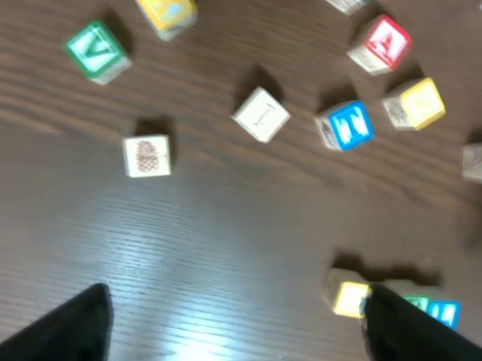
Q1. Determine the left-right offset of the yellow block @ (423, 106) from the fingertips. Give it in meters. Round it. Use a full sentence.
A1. Compared with the fingertips, the yellow block @ (423, 106) sits off to the side by 0.15 meters right.

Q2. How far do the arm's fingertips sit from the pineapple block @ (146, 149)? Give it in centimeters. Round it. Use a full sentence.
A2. The straight-line distance between the gripper tips and the pineapple block @ (146, 149) is 18 centimeters.

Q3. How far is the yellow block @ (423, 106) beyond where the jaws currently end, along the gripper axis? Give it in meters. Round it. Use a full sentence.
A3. Along where the gripper points, the separation between its tips and the yellow block @ (423, 106) is 0.20 meters.

